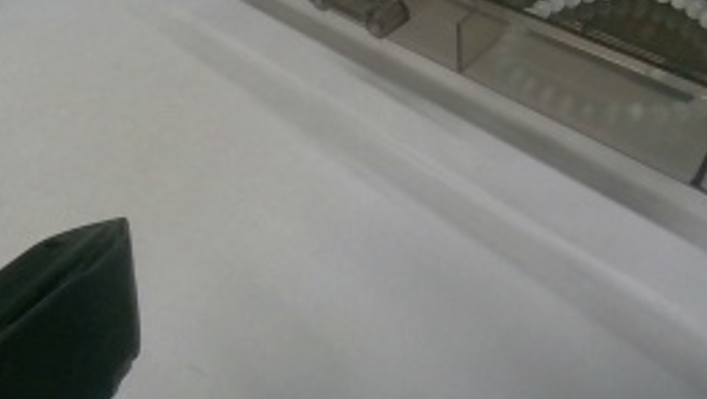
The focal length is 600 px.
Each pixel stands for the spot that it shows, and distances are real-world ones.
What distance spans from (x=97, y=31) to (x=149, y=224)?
0.12 m

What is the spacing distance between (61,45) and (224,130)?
0.343 ft

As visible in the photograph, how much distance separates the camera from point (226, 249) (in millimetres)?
188

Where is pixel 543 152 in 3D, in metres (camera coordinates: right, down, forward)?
(0.064, -0.016, 0.199)

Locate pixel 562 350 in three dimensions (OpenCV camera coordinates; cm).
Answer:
(5.5, 4.0, 15.5)

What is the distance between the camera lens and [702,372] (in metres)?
0.15

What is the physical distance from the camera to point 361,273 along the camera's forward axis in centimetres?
17.7

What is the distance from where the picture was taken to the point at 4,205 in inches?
8.30

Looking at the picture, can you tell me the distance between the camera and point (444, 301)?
0.552 ft

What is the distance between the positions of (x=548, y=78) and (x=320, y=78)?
103 millimetres

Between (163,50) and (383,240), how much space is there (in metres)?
0.14

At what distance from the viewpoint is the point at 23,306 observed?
0.07 meters

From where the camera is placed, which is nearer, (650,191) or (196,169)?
(650,191)

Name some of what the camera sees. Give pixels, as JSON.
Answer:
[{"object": "white bead bracelet", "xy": [667, 20]}]

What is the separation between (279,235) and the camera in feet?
0.62

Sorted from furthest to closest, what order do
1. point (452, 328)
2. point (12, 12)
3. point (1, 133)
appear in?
point (12, 12) > point (1, 133) > point (452, 328)

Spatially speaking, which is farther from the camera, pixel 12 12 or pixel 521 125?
pixel 12 12

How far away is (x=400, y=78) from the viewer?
0.23 m
